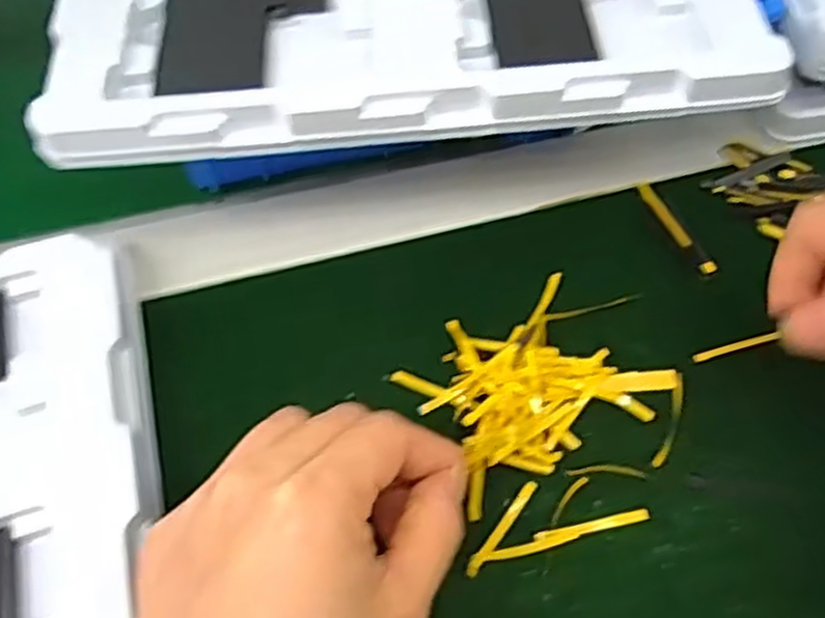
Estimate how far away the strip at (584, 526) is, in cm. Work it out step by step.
Edges: (533, 540), (649, 513)
Physical size ~ 4.2 cm
Size in pixels = sqrt((649 - 533)**2 + (540 - 513)**2) = 119 px
Focal length ~ 780 px
Distance = focal length * physical size / size in pixels = 780 * 4.2 / 119 = 27.5 cm
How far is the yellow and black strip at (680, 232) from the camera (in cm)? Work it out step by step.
Edges: (638, 186), (713, 276)
Physical size ~ 5.1 cm
Size in pixels = sqrt((713 - 638)**2 + (276 - 186)**2) = 117 px
Distance = focal length * physical size / size in pixels = 780 * 5.1 / 117 = 34.0 cm
